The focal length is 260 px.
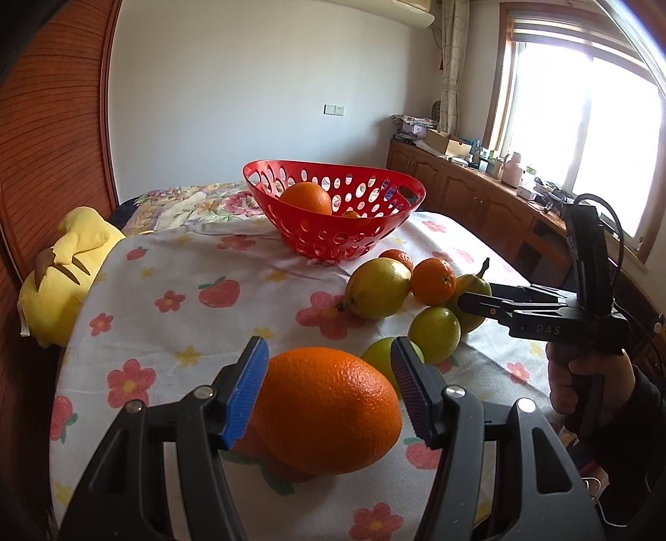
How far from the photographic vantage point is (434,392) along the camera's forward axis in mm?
76

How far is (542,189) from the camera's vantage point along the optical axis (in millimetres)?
1119

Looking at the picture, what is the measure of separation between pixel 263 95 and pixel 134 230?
4.806ft

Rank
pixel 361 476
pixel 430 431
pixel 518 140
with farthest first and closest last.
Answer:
pixel 518 140, pixel 361 476, pixel 430 431

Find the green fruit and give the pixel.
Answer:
(435, 335)

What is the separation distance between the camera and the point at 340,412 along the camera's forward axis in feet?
0.36

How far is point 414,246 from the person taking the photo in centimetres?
40.2

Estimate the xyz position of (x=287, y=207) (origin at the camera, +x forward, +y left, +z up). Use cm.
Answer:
(24.7, 4.4, 7.0)

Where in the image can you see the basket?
(333, 208)

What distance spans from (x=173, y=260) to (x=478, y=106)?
88.79 inches

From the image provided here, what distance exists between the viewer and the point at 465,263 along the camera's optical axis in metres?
0.38

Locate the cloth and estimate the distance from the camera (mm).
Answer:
(167, 266), 286 mm

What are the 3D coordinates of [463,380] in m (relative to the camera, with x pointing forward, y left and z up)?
(0.205, -0.126, -0.098)

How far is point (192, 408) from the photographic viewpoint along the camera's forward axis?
65mm

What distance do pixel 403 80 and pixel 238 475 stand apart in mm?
2564

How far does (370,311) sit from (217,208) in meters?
1.01

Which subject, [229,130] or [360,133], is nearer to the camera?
[229,130]

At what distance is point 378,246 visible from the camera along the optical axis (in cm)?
38.3

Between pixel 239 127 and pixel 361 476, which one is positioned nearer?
pixel 361 476

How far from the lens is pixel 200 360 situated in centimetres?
19.5
